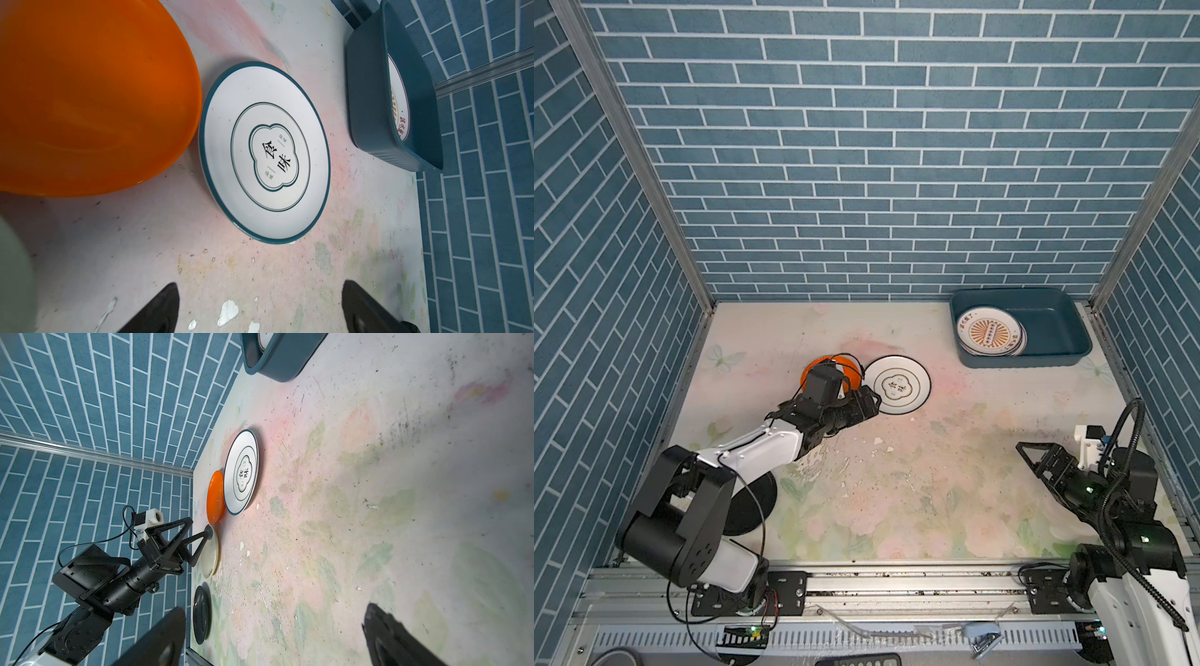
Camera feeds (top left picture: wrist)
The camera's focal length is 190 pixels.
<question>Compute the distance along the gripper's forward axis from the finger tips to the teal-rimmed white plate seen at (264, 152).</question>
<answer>0.139 metres.</answer>
